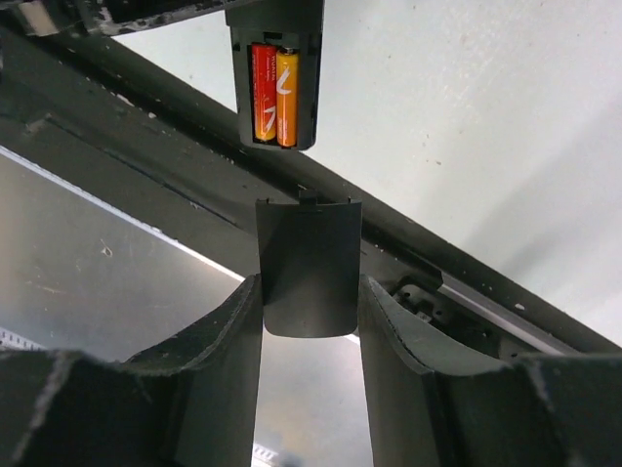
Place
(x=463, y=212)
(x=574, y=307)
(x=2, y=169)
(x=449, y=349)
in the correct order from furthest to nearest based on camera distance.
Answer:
1. (x=2, y=169)
2. (x=574, y=307)
3. (x=463, y=212)
4. (x=449, y=349)

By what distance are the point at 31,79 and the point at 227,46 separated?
7.20 inches

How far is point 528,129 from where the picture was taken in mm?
279

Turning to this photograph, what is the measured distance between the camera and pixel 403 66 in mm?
272

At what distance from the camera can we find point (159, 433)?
52 mm

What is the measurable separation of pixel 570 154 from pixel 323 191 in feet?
0.65

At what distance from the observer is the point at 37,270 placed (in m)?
0.48

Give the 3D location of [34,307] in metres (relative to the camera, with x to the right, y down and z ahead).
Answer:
(-0.390, 0.104, 0.535)

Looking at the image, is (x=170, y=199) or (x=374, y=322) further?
(x=170, y=199)

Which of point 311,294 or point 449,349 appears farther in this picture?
point 311,294

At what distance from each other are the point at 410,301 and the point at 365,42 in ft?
0.81

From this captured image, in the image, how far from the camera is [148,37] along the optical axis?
294mm

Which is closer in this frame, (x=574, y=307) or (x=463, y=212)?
(x=463, y=212)

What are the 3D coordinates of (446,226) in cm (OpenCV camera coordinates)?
(12.1, -0.6, 33.9)

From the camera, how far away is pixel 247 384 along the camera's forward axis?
0.10m

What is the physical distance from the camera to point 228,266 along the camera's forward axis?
0.41 meters

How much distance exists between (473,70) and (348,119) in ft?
0.31

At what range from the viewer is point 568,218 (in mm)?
313

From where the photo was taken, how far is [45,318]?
0.55 m

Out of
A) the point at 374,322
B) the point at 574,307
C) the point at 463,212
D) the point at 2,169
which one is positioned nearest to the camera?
the point at 374,322

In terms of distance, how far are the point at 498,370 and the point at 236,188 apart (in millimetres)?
333

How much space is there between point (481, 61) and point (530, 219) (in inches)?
5.53

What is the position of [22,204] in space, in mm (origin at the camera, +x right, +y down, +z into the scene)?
(-320, -32, 422)
